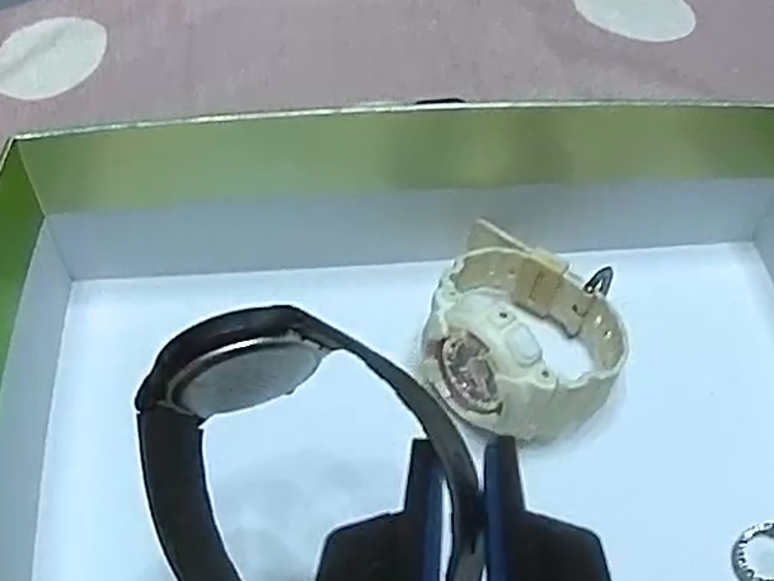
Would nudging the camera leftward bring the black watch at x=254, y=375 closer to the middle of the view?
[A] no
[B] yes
B
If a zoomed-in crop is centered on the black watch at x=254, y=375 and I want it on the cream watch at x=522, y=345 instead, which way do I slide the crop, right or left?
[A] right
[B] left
A
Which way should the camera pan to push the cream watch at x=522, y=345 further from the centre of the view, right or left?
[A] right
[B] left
B
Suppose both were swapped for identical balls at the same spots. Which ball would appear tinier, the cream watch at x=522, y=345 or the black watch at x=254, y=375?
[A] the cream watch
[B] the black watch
A
